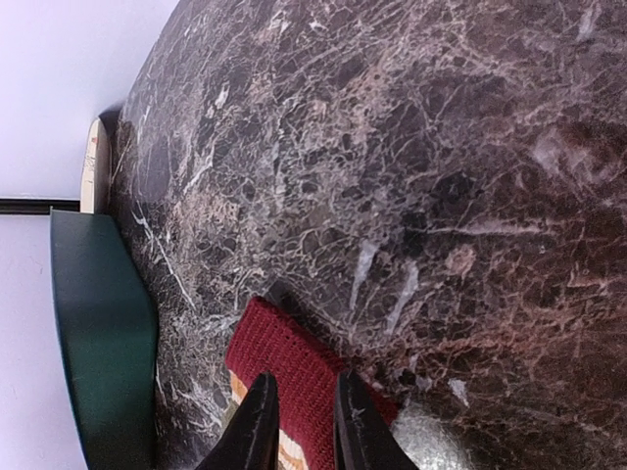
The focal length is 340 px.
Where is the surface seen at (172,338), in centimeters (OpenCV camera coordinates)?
(-9.8, 7.7, 22.8)

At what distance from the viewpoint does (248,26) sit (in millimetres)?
159

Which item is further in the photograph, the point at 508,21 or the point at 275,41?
the point at 275,41

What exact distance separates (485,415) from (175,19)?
35.1 centimetres

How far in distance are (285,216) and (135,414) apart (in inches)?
10.58

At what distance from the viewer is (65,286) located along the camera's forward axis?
21.3cm

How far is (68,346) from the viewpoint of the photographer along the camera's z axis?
0.620 ft

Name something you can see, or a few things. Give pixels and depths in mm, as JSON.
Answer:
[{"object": "dark red cuff", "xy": [289, 357], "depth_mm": 116}]

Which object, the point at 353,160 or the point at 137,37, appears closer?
the point at 353,160

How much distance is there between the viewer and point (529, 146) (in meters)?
0.068

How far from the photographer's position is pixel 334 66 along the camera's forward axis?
0.114 metres

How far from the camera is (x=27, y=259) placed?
59.2cm

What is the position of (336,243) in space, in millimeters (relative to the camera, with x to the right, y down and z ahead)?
(11, 3, 114)

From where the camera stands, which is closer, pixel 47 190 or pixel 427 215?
pixel 427 215

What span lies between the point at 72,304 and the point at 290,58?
0.714 ft

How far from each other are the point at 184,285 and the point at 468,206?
0.181m

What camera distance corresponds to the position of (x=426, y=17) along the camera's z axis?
8.6cm

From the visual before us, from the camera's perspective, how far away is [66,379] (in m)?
0.194
